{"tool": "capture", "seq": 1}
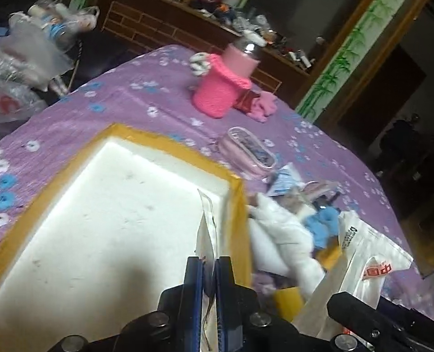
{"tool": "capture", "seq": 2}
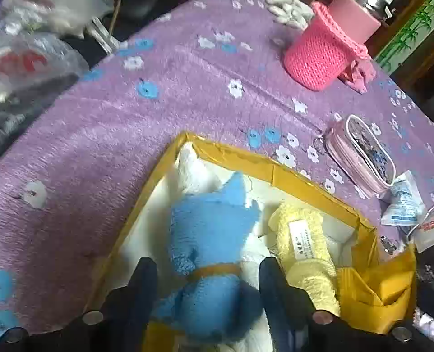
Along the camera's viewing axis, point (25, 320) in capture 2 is 4.3 inches out.
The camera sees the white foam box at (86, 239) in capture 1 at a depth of 8.9 inches.
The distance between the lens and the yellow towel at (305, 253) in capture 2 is 6.5 inches.
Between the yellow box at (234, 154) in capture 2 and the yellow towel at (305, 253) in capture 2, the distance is 3.2 inches.
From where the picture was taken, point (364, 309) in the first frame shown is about 5.3 inches away.
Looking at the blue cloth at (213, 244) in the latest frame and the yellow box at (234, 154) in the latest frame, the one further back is the yellow box.
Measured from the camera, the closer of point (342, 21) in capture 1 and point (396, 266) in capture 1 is point (396, 266) in capture 1.
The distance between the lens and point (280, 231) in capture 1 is 12.6 inches.
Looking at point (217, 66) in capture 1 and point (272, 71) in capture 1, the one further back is point (272, 71) in capture 1.
